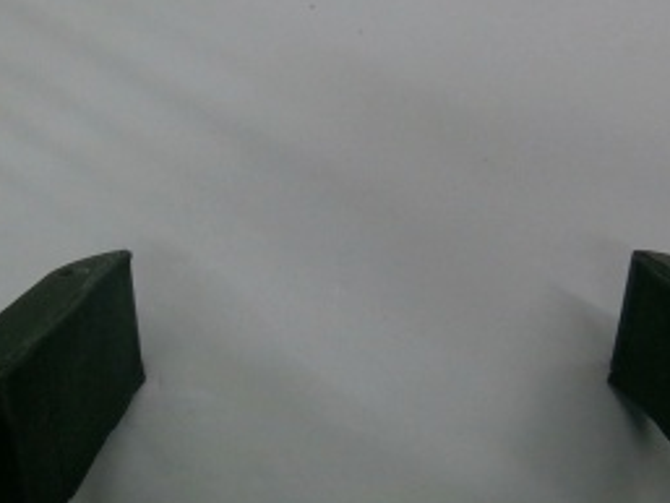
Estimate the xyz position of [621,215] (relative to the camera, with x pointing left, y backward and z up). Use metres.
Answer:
(-0.058, -0.116, 0.008)

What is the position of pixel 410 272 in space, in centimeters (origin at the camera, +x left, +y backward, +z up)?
(-1.5, -11.0, -0.4)

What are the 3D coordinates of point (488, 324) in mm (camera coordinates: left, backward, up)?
(-29, -105, -13)

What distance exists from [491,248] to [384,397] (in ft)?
0.120

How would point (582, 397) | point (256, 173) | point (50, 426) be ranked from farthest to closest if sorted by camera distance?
1. point (256, 173)
2. point (582, 397)
3. point (50, 426)

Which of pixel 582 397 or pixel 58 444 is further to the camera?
pixel 582 397

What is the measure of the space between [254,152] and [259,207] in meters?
0.014

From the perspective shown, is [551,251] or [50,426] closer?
[50,426]

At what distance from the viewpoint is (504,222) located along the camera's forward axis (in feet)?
0.376

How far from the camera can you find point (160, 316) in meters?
0.106

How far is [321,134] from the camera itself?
12.5 cm

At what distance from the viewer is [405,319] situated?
4.16 inches

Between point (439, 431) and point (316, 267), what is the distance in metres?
0.037

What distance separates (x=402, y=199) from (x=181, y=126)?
5.2 centimetres

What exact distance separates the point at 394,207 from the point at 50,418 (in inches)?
2.92

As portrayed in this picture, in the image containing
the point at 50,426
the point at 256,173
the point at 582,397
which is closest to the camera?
the point at 50,426

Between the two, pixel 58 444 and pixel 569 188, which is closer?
pixel 58 444

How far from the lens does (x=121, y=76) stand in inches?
5.20

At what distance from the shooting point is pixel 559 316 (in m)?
0.106

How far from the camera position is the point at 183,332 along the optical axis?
0.343ft

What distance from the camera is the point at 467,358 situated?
0.336 ft

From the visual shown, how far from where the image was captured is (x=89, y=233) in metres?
0.113

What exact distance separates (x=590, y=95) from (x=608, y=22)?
0.084ft
